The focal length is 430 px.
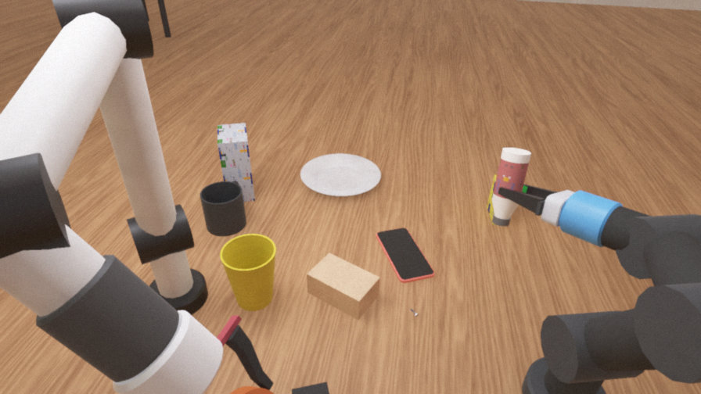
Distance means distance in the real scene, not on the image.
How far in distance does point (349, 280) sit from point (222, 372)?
243 millimetres

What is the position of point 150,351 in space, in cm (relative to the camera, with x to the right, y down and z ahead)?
(-14.9, 11.5, 32.3)

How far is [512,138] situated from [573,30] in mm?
1577

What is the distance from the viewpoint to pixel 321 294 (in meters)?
0.756

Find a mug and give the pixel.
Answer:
(224, 213)

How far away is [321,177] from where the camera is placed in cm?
109.2

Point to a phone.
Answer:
[404,255]

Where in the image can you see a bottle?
(509, 180)

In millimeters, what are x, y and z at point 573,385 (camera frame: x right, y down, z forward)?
(285, 242, 555)

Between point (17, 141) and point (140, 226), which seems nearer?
point (17, 141)

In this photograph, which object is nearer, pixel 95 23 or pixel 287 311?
pixel 95 23

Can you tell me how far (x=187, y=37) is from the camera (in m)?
2.131

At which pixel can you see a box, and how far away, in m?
(235, 157), 0.935 m

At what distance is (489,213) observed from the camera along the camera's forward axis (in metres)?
0.988

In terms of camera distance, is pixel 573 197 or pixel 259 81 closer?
pixel 573 197

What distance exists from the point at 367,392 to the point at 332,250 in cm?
31.0

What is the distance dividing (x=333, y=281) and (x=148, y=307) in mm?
434

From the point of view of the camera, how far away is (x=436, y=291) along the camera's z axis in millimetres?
791

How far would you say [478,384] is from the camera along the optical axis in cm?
64.1

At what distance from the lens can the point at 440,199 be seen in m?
1.032

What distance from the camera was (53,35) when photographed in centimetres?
209.4
